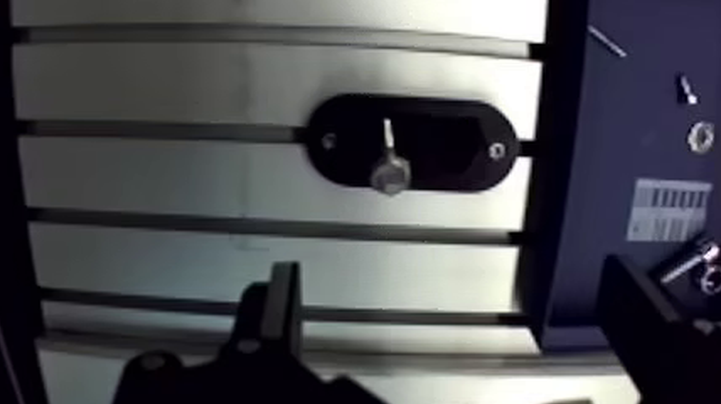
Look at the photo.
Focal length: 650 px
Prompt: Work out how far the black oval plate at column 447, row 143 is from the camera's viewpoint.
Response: 30.9 centimetres.

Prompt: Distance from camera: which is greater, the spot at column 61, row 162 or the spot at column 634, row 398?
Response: The spot at column 634, row 398.

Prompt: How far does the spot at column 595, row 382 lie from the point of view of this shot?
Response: 35.8 centimetres.

